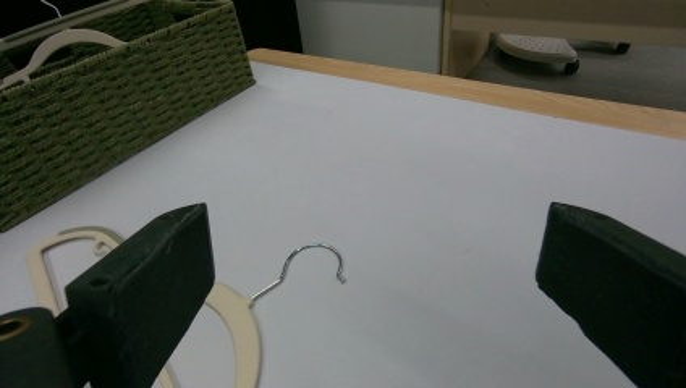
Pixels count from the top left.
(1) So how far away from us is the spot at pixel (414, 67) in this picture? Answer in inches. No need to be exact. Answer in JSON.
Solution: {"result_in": 62}
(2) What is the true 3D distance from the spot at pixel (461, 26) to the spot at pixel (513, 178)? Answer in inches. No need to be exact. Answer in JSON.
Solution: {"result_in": 51}
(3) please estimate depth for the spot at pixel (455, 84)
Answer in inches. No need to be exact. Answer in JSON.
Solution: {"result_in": 20}
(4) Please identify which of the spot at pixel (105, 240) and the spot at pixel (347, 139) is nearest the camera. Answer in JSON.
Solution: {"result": "spot at pixel (105, 240)"}
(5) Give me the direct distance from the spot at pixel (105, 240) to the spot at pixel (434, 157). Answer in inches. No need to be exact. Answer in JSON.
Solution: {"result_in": 13}
